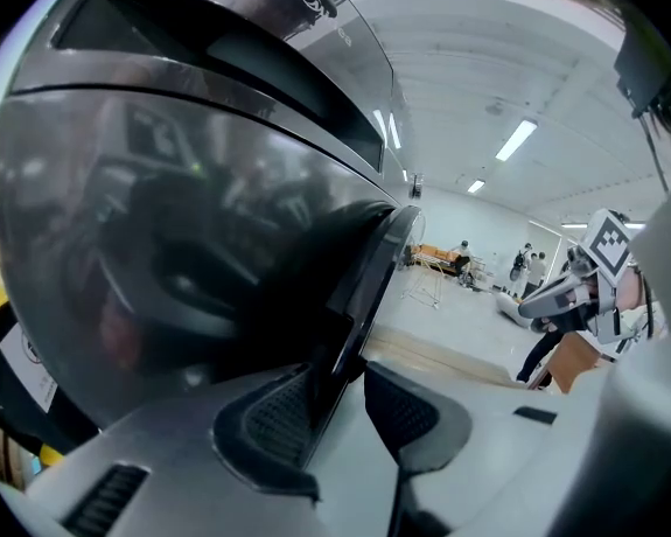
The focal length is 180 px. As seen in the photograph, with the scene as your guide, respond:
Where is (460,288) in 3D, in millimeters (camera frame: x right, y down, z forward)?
(3042, 468, 3733)

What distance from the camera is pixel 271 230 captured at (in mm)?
74

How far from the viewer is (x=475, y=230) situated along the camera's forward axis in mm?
4467

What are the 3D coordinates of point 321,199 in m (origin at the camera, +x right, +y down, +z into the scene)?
(-0.008, -0.038, 0.093)

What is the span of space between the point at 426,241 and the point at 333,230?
6.14 meters

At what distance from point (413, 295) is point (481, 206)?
160.33 inches

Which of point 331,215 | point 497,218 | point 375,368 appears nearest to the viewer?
point 375,368

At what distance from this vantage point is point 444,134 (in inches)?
95.56

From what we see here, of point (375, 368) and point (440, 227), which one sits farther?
point (440, 227)

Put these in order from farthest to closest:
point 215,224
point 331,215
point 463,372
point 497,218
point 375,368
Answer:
point 497,218, point 463,372, point 331,215, point 375,368, point 215,224

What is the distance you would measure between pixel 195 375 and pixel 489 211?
632.1 cm

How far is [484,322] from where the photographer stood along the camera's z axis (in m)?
2.16

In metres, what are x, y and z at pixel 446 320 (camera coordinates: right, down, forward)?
(1.485, 0.683, 2.060)

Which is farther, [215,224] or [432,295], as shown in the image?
[432,295]

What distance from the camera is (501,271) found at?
4.27m

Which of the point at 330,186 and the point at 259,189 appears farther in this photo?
the point at 330,186

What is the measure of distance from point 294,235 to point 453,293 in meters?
4.04

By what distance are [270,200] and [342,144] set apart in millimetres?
59

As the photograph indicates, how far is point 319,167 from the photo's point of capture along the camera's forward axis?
84mm

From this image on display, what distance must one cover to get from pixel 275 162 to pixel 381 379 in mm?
110

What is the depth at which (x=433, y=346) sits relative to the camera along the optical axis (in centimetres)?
131.9

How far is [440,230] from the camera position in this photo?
16.745ft

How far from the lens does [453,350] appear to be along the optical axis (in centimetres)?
131.0
